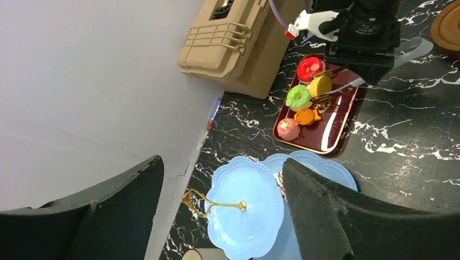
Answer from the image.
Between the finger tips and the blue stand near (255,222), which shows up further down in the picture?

the blue stand near (255,222)

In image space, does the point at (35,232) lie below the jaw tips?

yes

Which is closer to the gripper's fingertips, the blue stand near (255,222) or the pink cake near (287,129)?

the blue stand

